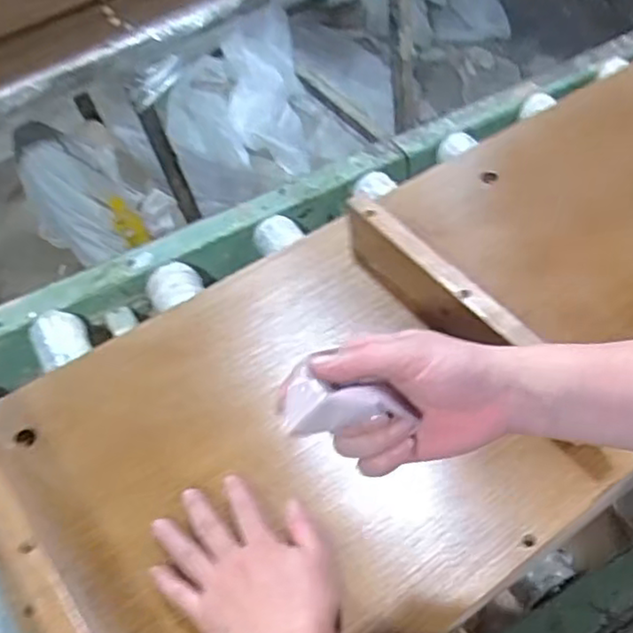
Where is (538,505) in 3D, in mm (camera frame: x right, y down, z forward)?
(176, 150, 487)

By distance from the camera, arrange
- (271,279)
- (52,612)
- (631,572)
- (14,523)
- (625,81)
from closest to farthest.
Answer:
(52,612), (14,523), (631,572), (271,279), (625,81)

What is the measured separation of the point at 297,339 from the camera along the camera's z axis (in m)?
0.629

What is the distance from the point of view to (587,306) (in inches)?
24.26

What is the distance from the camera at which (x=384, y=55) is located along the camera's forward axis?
95.24 inches

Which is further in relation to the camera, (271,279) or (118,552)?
(271,279)

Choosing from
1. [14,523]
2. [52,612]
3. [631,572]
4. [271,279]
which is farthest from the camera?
[271,279]

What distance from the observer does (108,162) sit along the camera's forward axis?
1641mm

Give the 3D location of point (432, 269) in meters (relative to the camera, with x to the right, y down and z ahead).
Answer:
(0.107, -0.037, 0.591)

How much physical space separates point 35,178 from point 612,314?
1.290 metres

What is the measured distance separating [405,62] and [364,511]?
60.35 inches

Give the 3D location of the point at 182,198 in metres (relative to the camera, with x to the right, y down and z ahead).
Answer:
(-0.289, -0.250, 1.639)

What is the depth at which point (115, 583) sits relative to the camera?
0.494m

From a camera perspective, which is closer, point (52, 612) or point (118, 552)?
point (52, 612)

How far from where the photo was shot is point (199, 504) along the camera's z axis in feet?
1.660

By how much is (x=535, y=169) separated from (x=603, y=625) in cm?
48.4

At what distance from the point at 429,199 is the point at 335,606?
45.4 cm

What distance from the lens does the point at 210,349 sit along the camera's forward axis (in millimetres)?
635

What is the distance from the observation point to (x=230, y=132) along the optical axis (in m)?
2.260

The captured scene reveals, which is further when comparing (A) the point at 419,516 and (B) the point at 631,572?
(B) the point at 631,572

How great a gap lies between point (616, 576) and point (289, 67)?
2057 millimetres

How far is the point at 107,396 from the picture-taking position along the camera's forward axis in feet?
2.023

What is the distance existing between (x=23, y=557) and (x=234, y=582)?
0.460 ft
